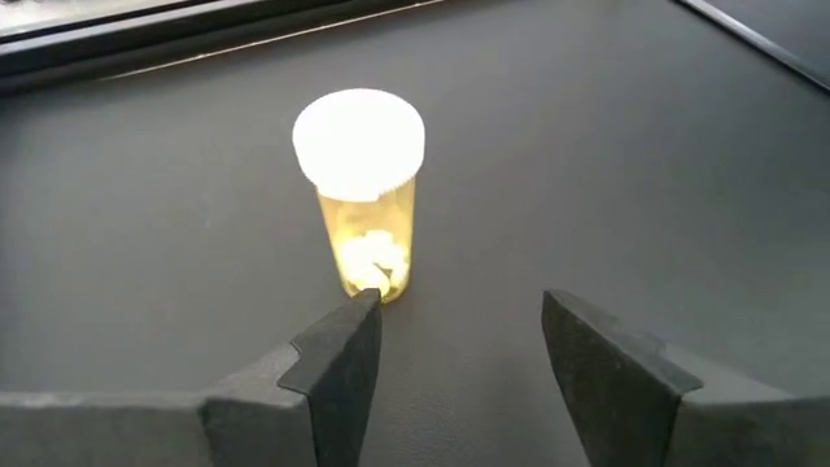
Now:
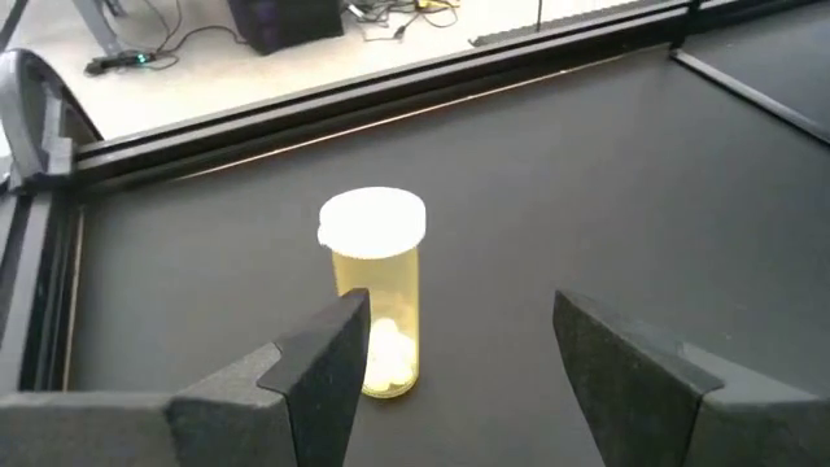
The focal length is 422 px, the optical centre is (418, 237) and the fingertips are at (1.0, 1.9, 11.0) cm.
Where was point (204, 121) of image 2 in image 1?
[114, 14]
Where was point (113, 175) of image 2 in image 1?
[4, 75]
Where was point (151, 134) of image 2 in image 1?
[44, 27]
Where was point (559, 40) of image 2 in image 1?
out of view
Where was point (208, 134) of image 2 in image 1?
[122, 28]
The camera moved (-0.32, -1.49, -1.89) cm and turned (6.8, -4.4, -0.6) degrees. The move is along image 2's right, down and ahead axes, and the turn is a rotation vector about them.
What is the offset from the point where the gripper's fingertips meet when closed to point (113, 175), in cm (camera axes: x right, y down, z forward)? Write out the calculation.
Same point in image 1: (4, 75)
Lens distortion: small
With the camera's turn undone = (4, 75) rotated by (-6.8, 4.4, 0.6) degrees = (77, 135)
Disparity in y = 135 - 175 = -40 px
Pixels from centre = 135 - 237 = -102 px
Depth = (focal length × move down - pixels from centre × move ahead) / disparity = (422 × (-1.49) - (-102) × (-1.89)) / (-40) = (-628.78 - 192.78) / (-40) = -821.56 / (-40) = 20.5 cm
Right of the camera ≈ -15.0 cm
Down from the camera ≈ -3.1 cm
Offset = (right, down, depth) - fingertips = (-15.0, -3.1, 20.5) - (1.0, 1.9, 11.0) = (-16.0, -5.0, 9.5) cm
Would the fingertips close on that exact spot? no
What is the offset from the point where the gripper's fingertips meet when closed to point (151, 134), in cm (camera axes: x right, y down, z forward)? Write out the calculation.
Same point in image 1: (44, 27)
Lens distortion: small
With the camera's turn undone = (44, 27) rotated by (-6.8, 4.4, 0.6) degrees = (116, 93)
Disparity in y = 93 - 134 = -41 px
Pixels from centre = 93 - 237 = -144 px
Depth = (focal length × move down - pixels from centre × move ahead) / disparity = (422 × (-1.49) - (-144) × (-1.89)) / (-41) = (-628.78 - 272.16) / (-41) = -900.94 / (-41) = 22.0 cm
Right of the camera ≈ -14.1 cm
Down from the camera ≈ -5.5 cm
Offset = (right, down, depth) - fingertips = (-14.1, -5.5, 22.0) - (1.0, 1.9, 11.0) = (-15.1, -7.4, 11.0) cm
Would the fingertips close on that exact spot? no
